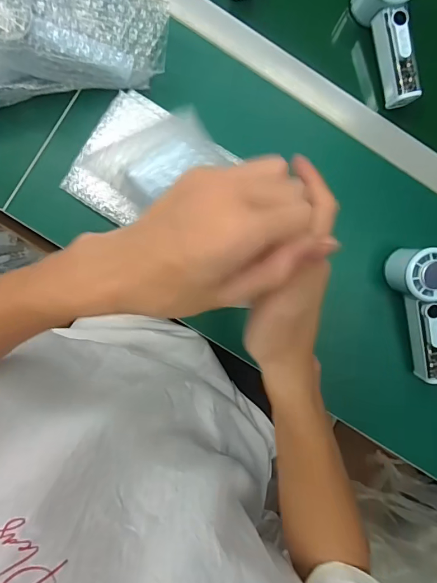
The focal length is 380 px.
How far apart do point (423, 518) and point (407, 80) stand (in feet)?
2.65

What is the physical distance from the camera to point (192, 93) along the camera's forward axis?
17.49 inches

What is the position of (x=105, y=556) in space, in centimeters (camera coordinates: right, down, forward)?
(-6.2, 14.4, 21.3)

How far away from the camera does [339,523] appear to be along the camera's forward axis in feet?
1.06

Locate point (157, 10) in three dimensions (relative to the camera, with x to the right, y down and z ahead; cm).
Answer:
(-6.1, -28.2, 36.2)

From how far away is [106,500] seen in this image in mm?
251

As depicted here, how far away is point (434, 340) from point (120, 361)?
356mm

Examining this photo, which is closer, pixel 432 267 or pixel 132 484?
pixel 132 484

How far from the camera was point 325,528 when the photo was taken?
32.7 cm

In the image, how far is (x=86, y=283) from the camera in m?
0.22

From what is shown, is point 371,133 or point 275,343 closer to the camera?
point 275,343

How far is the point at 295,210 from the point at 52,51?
12.28 inches

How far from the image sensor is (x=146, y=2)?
1.174 feet

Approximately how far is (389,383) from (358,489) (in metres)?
0.33

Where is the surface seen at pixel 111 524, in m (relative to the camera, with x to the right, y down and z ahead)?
(-0.065, 0.140, 0.234)

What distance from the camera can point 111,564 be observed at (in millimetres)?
211

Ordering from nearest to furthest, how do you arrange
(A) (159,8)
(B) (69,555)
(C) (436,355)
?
(B) (69,555), (A) (159,8), (C) (436,355)

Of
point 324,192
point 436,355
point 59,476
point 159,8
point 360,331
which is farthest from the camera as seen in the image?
point 360,331

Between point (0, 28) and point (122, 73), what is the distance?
114 millimetres

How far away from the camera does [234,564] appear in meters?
0.25

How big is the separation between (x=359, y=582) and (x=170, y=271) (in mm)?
305

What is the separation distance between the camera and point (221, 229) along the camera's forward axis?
19.3cm

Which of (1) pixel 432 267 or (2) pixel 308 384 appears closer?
(2) pixel 308 384
